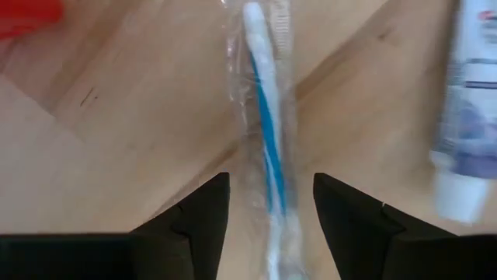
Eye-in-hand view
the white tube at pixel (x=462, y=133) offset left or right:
Right 7 centimetres.
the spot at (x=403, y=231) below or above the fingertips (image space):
Below.
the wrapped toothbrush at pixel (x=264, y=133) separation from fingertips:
2 centimetres.
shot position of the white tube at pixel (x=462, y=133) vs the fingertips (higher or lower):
Higher.
